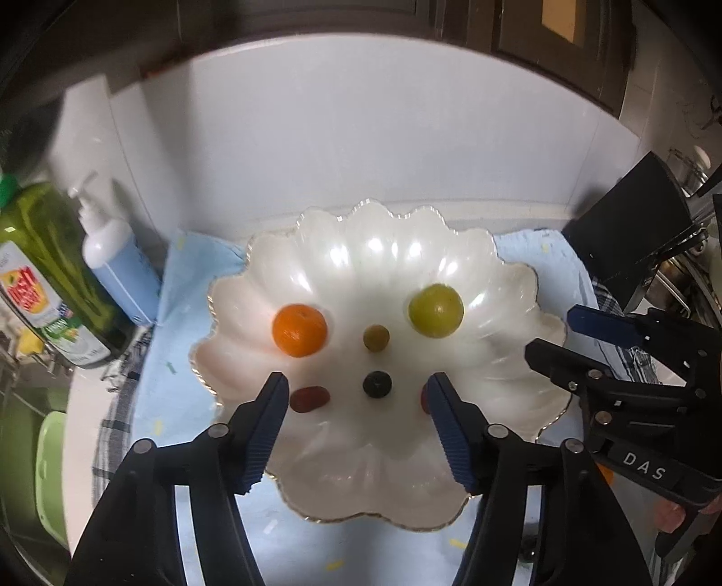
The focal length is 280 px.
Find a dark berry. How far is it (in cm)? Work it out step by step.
Location: (377, 384)
Endpoints: (362, 384), (392, 384)
Size in the image = 392 - 362 = 30 px
True size ≈ 2.3 cm
Distance from the camera = focal length · true size / size in the image = 280 · 2.3 / 30 = 21.5 cm
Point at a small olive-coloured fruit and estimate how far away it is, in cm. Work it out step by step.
Location: (376, 337)
Endpoints: (376, 324), (376, 352)
Size in the image = 352 - 324 = 28 px
True size ≈ 2.3 cm
Distance from the camera = focal length · true size / size in the image = 280 · 2.3 / 28 = 23.0 cm
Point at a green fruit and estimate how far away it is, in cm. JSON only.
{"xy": [436, 310], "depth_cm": 21.7}
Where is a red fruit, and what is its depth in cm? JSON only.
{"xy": [309, 399], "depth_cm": 19.7}
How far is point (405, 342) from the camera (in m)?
0.243
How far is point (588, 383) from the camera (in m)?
0.086
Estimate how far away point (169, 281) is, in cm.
24.6
